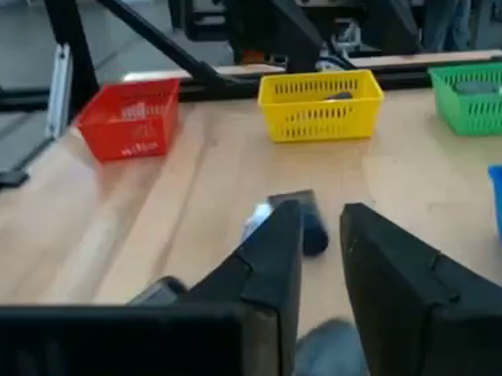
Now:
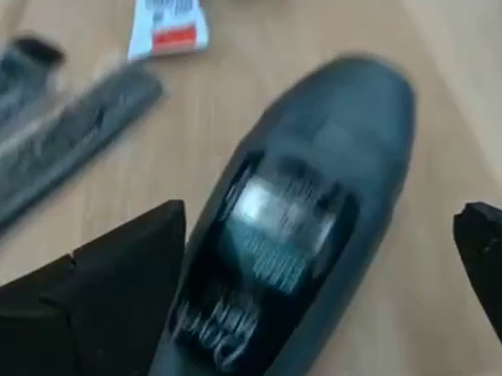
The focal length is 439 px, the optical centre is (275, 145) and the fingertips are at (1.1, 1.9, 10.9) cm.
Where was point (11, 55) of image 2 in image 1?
[162, 288]
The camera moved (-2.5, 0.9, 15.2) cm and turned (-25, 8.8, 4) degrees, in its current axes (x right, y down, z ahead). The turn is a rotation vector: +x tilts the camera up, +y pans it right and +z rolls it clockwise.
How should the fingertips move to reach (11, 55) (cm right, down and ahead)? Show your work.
In image 1: (162, 288)
Lens distortion: small
With the camera's turn undone = (162, 288) rotated by (25, -8.8, -4) degrees = (97, 103)
Parallax in x = 97 - 11 = 86 px
Pixels from centre = 97 - 275 = -178 px
Depth = (focal length · move right - pixels from centre · move ahead) / parallax = (439 · (-2.5) - (-178) · 15.2) / 86 = (-1097.5 - (-2705.6)) / 86 = 1608.1 / 86 = 18.7 cm
Right of the camera ≈ -11.4 cm
Down from the camera ≈ -3.9 cm
From the fingertips = (right, down, depth) - fingertips = (-11.4, -3.9, 18.7) - (1.1, 1.9, 10.9) = (-12.5, -5.8, 7.8) cm
Between the fingers? no
